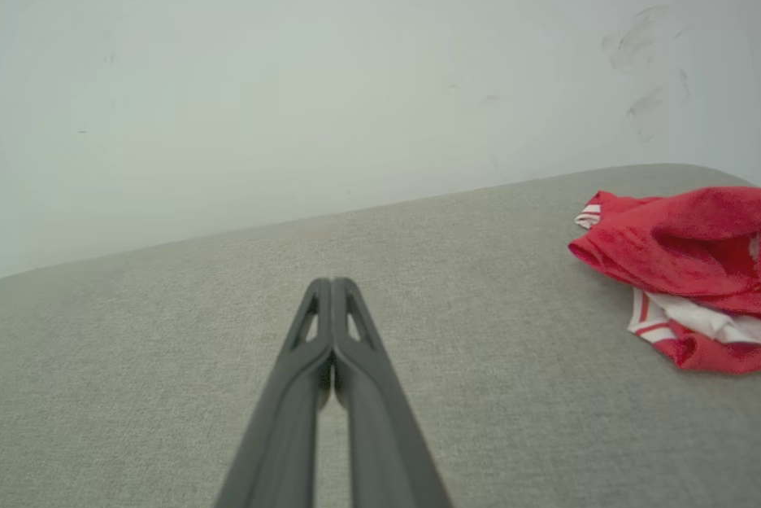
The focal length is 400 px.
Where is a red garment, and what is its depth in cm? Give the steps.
Location: (676, 245)
Opposite edges: (703, 303), (719, 187)
Apparent size = √((719 - 703)² + (303 - 187)²) = 117 px
True size ≈ 6.4 cm
Distance from the camera = focal length × true size / apparent size = 400 × 6.4 / 117 = 21.9 cm
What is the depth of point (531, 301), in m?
0.273
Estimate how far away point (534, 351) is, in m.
0.239
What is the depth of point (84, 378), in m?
0.313
